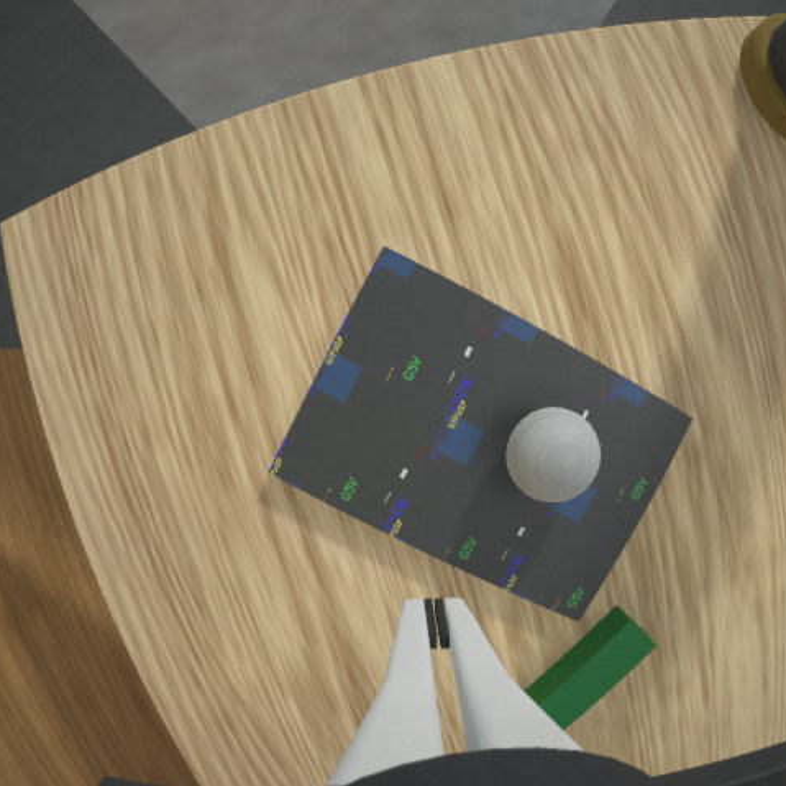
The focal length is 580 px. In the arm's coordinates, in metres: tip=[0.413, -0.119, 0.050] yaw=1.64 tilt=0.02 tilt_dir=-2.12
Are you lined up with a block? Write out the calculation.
Block: at (591, 668)
Spot straight below the gripper: (420, 492)
Gap right in the image ≈ 0.091 m
Gap up in the image ≈ -0.098 m
Image right, in the arm's axes = (cos(yaw), sin(yaw)) = (cos(1.64), sin(1.64)) = (-0.069, 0.998)
Image up, in the arm's axes = (-sin(yaw), cos(yaw)) = (-0.998, -0.069)
Move = gap right × image right + gap up × image up = 0.091 × (-0.069, 0.998) + (-0.098) × (-0.998, -0.069) = (0.092, 0.098) m
New position = tip + move = (0.413, -0.119) + (0.092, 0.098) = (0.505, -0.021) m
Length of the move = √(0.092² + 0.098²) = 0.134 m
Lined up (within 0.02 m)? 0.134 ≥ 0.02, so no
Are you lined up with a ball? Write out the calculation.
Ball: at (553, 455)
Spot straight below the gripper: (420, 492)
Gap right in the image ≈ 0.054 m
Gap up in the image ≈ 0.025 m
Image right, in the arm's axes = (cos(yaw), sin(yaw)) = (cos(1.64), sin(1.64)) = (-0.069, 0.998)
Image up, in the arm's axes = (-sin(yaw), cos(yaw)) = (-0.998, -0.069)
Move = gap right × image right + gap up × image up = 0.054 × (-0.069, 0.998) + 0.025 × (-0.998, -0.069) = (-0.029, 0.052) m
New position = tip + move = (0.413, -0.119) + (-0.029, 0.052) = (0.384, -0.067) m
Length of the move = √((-0.029)² + 0.052²) = 0.060 m
Lined up (within 0.02 m)? 0.060 ≥ 0.02, so no
